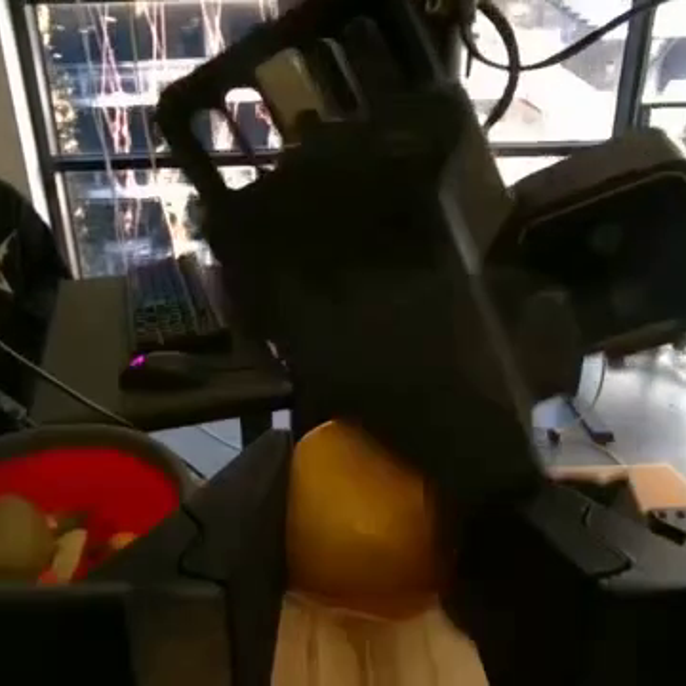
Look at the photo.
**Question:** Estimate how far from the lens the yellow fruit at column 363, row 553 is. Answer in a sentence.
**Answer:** From the viewpoint of this photo, the yellow fruit at column 363, row 553 is 8.0 centimetres away.

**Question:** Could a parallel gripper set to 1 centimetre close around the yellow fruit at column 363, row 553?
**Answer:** No.

